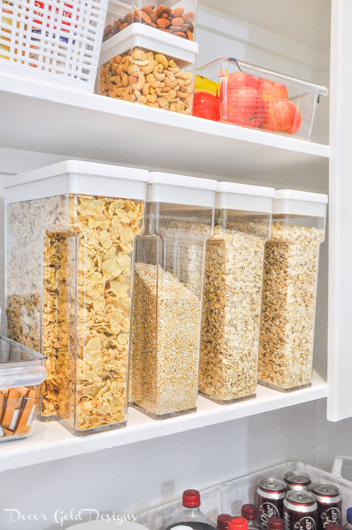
Of the white container lid at (76, 181) and the red apple at (244, 107), the one nearer the lens is the white container lid.
Measured from the camera, the white plastic lid at (149, 43) is 0.936 meters away.
Pixel (41, 42) is at a depth of 0.832 meters.
Of pixel (61, 269) and pixel (339, 391), the one nearer the lens is pixel (61, 269).
distance from the white plastic lid at (149, 43) to pixel (34, 222) is roughly 0.293 meters
